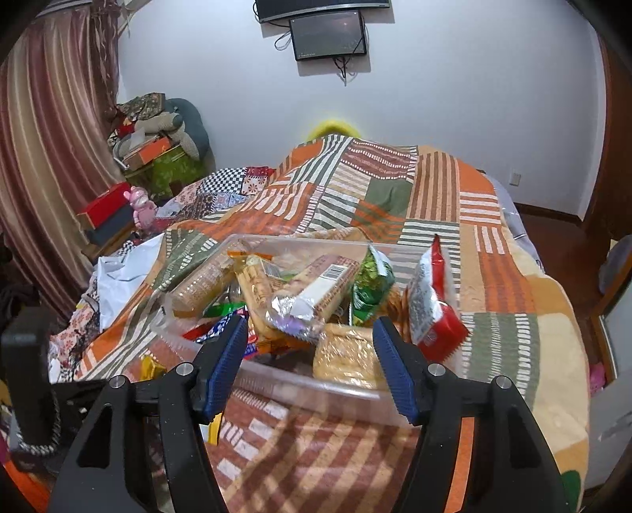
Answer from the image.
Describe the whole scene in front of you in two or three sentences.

A clear plastic container full of packaged food sits on a bed with a colorful patchwork-style cover, with your two dark gripper fingers with blue pads reaching toward it. Behind it are a pale wall with black screens mounted high up, a striped curtain on the left and a pile of assorted items beside it. A dark wooden floor is visible on the right.

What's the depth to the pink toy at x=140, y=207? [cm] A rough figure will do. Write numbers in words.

eighty-three centimetres

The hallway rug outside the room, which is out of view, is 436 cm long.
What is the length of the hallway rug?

The hallway rug is 436 cm long.

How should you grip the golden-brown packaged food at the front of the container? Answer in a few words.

Gently, without crushing it.

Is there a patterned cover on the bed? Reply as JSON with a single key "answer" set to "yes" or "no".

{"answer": "yes"}

